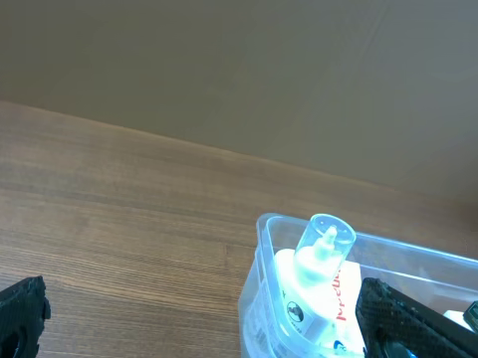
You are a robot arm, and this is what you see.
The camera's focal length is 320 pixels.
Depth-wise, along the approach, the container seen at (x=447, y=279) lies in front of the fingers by 0.163 meters.
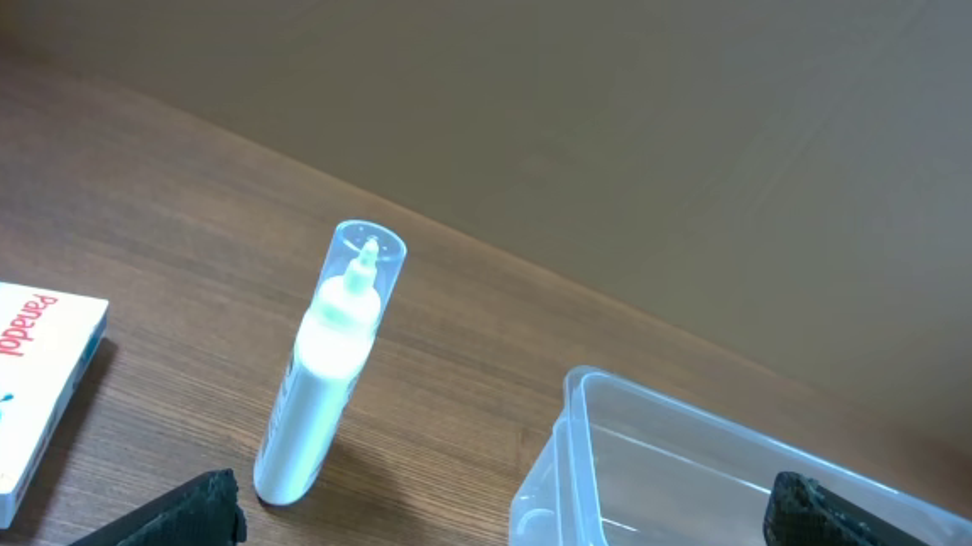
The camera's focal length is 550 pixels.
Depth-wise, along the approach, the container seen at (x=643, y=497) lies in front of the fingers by 0.163 meters.
